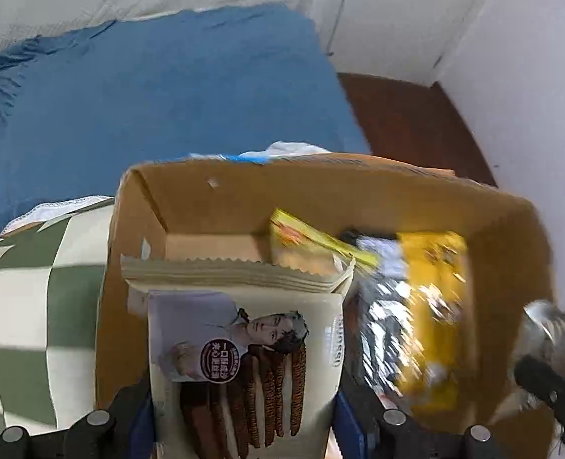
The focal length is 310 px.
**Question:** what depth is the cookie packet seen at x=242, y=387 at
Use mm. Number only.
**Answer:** 81

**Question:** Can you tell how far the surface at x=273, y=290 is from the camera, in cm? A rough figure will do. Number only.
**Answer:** 9

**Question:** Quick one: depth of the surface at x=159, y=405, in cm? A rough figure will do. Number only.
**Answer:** 8

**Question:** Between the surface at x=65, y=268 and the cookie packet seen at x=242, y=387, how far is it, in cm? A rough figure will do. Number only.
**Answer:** 22

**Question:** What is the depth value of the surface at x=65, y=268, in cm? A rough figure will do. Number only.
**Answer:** 22

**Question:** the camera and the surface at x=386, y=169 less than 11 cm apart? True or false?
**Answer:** false

